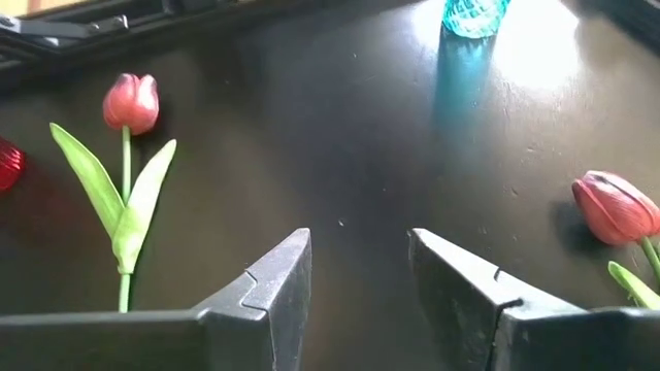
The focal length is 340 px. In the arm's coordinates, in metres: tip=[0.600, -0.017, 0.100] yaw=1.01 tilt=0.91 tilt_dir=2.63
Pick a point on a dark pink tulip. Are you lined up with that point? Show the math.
Dark pink tulip: at (616, 206)
Where the gripper would land, going straight down: (365, 305)
Error right in the picture: about 0.143 m
Error up in the picture: about 0.047 m
Picture right, in the arm's axes = (cos(yaw), sin(yaw)) = (cos(1.01), sin(1.01)) = (0.532, 0.847)
Picture up, in the arm's axes = (-sin(yaw), cos(yaw)) = (-0.847, 0.532)
Move = error right * picture right + error up * picture up = 0.143 * (0.532, 0.847) + 0.047 * (-0.847, 0.532) = (0.036, 0.146) m
New position = tip + move = (0.600, -0.017) + (0.036, 0.146) = (0.636, 0.129) m
Length of the move = sqrt(0.036^2 + 0.146^2) = 0.150 m
Lined up (within 0.02 m)? 0.150 >= 0.02, so no
